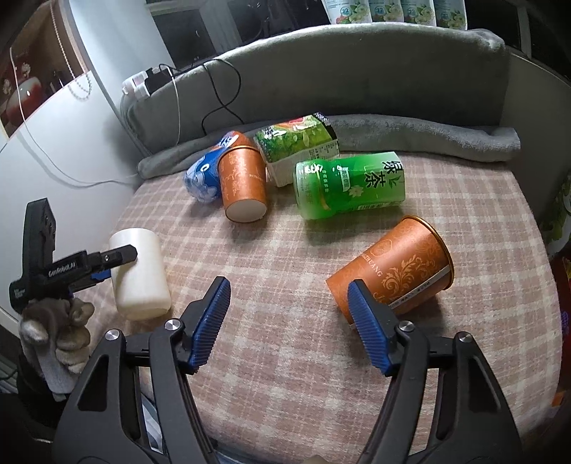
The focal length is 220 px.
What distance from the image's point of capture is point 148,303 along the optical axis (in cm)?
18.9

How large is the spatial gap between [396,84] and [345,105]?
0.094 m

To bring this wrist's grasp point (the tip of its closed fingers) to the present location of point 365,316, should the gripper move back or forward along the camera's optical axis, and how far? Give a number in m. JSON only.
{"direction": "back", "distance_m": 0.046}

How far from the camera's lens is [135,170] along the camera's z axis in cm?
53.5

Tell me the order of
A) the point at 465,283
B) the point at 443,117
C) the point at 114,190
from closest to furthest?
the point at 465,283 → the point at 443,117 → the point at 114,190

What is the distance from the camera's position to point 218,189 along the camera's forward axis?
1.064 ft

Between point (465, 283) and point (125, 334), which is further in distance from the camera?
point (125, 334)

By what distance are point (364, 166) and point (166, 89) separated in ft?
1.427

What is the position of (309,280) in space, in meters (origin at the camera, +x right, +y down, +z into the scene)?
(0.023, 0.054, 0.215)

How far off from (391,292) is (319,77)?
0.317 metres

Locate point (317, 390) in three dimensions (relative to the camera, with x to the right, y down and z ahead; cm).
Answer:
(2.6, 13.6, 14.3)

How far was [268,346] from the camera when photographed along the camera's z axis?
0.180 m

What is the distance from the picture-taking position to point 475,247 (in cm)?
17.2

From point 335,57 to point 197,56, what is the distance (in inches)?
36.97

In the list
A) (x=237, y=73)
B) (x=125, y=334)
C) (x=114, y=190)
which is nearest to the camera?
(x=125, y=334)

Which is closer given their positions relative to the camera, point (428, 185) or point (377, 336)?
point (377, 336)

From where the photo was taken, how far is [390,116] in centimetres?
27.6

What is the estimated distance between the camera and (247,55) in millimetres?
278

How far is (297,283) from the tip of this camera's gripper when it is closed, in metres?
0.090

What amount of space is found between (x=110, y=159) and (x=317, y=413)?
0.698 metres

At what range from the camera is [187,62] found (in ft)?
2.363

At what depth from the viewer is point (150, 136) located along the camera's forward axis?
1.549 ft

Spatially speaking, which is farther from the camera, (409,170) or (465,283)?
(409,170)

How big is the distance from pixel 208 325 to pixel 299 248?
16.7 centimetres

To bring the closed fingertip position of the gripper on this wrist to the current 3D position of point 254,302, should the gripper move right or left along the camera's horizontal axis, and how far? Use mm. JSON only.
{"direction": "left", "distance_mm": 34}

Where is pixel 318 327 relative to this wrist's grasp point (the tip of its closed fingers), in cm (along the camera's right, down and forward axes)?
(2.7, 5.4, 5.1)

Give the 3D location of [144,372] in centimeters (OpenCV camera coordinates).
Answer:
(-17.4, 17.9, 18.2)
